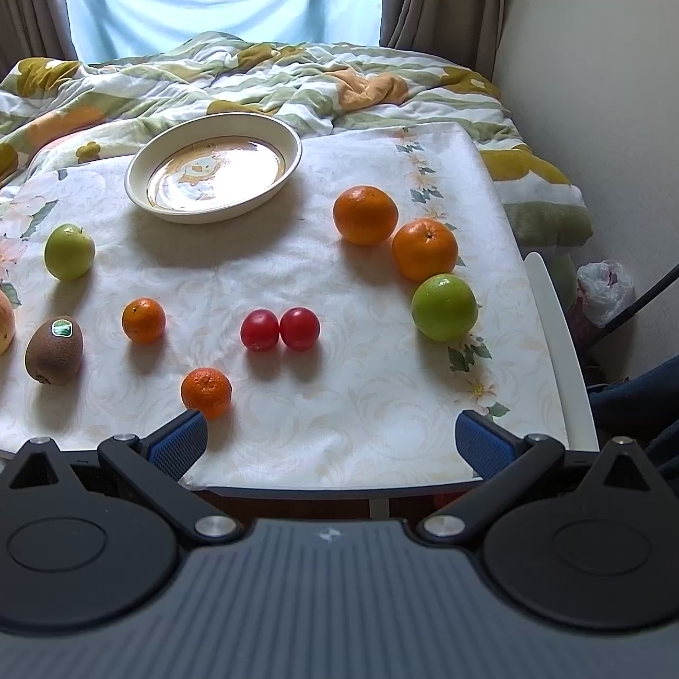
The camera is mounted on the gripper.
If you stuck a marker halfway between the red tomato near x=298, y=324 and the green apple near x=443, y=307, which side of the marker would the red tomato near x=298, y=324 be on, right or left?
left
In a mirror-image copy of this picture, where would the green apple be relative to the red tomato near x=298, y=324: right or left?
left
